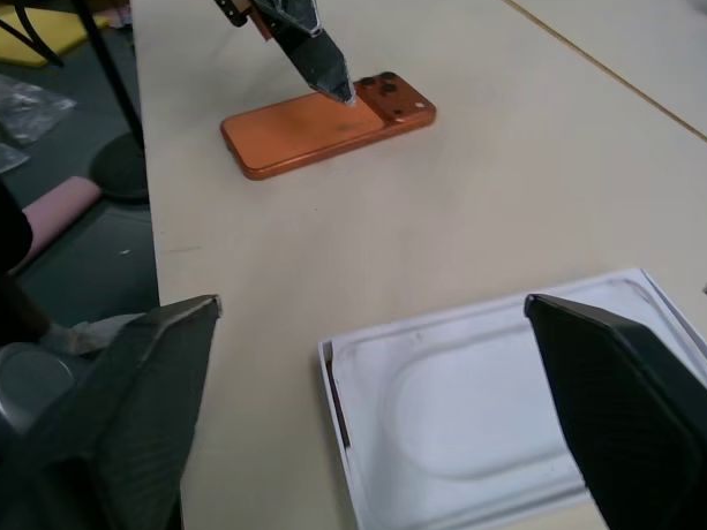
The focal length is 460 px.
### Next, the distance between the surface at column 182, row 320 and the surface at column 564, row 381. (in inches) Roughly is fine.
3

### Determine whether the surface at column 163, row 148 is located at a distance greater than 18 in from the camera. (yes/no)
No.

### From the camera's point of view, is the surface at column 580, row 444 more than 2 in away? (yes/no)
Yes.

### Give me the depth of the surface at column 182, row 320. (in inches) Roughly is fine.
3

### how far between the surface at column 580, row 444 and the surface at column 370, row 153
(in inches) Roughly is fine.
11

### How much distance separates the camera from the surface at column 564, row 381, in inches? Roughly is fine.
3

### Estimate depth: the surface at column 595, row 287. (in inches) Roughly is fine.
9

### what depth is the surface at column 486, row 484 at
(in inches) Roughly is fine.
7

